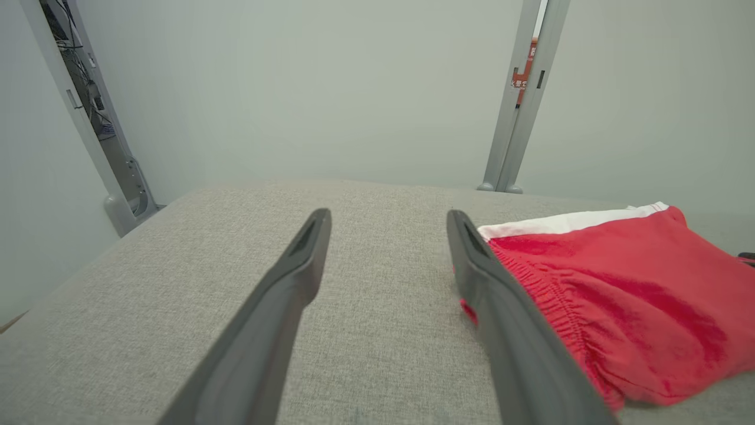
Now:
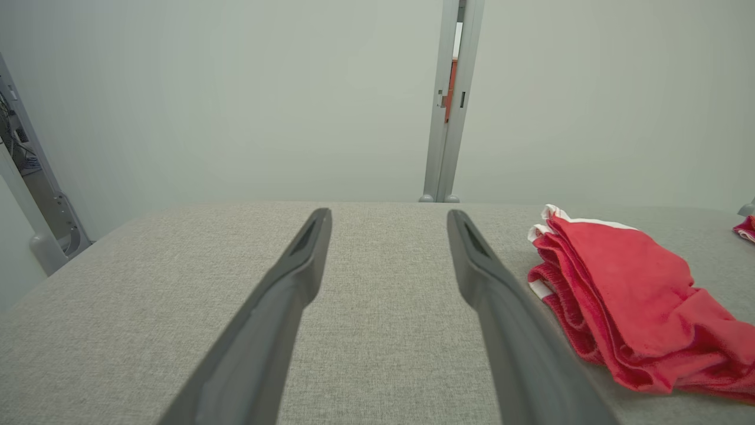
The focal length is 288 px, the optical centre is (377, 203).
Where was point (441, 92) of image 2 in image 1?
[517, 70]
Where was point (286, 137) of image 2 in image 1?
[345, 114]
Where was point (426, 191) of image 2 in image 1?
[486, 179]
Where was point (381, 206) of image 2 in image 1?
[449, 192]
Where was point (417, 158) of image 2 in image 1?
[482, 142]
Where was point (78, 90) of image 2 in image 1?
[148, 58]
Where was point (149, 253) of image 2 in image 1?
[216, 223]
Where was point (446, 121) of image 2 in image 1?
[518, 104]
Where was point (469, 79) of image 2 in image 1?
[551, 56]
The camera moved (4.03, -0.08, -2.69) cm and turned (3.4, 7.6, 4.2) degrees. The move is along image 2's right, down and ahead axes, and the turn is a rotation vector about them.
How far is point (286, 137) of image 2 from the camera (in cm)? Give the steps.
Match in image 1: (345, 114)
Lens distortion: small
Without the rotation = (345, 114) rotated by (-3.4, -7.6, -4.2) degrees = (300, 134)
Disparity in x = 300 - 286 = 14 px
Pixels from centre = 300 - 377 = -77 px
Depth = (focal length * move right - pixels from centre * move ahead) / disparity = (288 * 4.03 - (-77) * (-2.69)) / 14 = (1160.64 - 207.13) / 14 = 953.51 / 14 = 68.1 cm
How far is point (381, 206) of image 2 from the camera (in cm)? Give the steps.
Match in image 1: (449, 192)
Lens distortion: small
Without the rotation = (449, 192) rotated by (-3.4, -7.6, -4.2) degrees = (409, 205)
Disparity in x = 409 - 381 = 28 px
Pixels from centre = 409 - 377 = 32 px
Depth = (focal length * move right - pixels from centre * move ahead) / disparity = (288 * 4.03 - 32 * (-2.69)) / 28 = (1160.64 - (-86.08)) / 28 = 1246.72 / 28 = 44.5 cm
